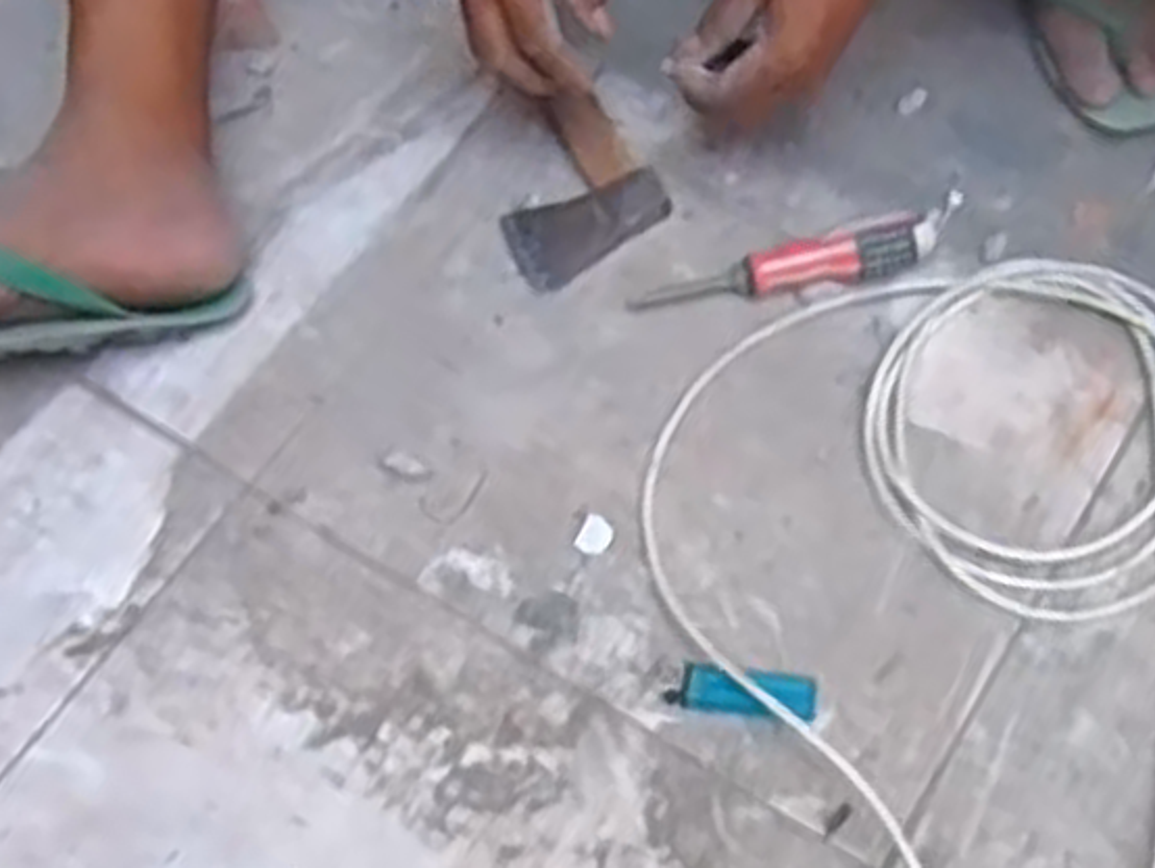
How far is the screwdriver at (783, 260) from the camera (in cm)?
91.7
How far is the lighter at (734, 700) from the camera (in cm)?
80.6
